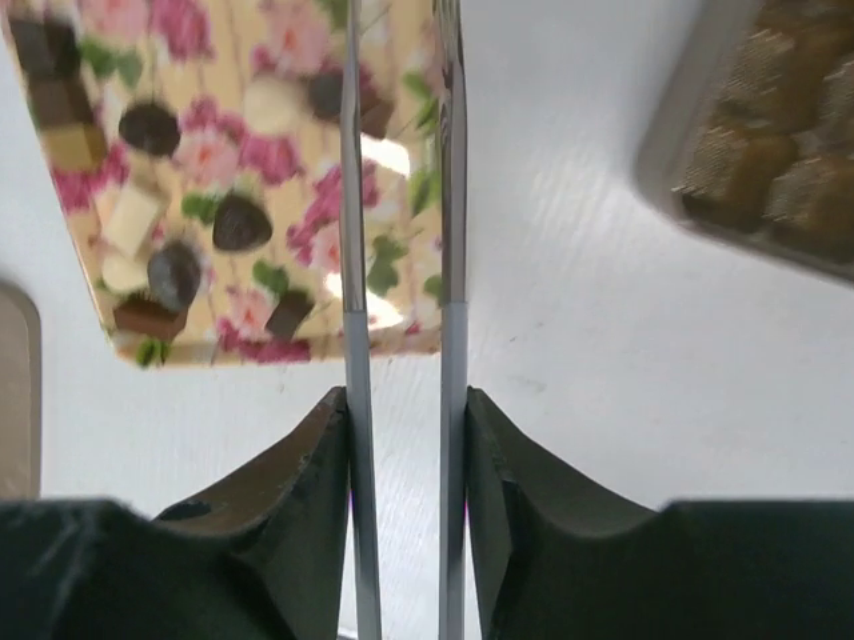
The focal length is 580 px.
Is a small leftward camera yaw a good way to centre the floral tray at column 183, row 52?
yes
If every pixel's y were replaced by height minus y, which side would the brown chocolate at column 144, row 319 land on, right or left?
left
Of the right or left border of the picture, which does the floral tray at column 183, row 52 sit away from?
right
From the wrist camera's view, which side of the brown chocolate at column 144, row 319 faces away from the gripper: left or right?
left
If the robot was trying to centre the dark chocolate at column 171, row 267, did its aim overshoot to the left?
no
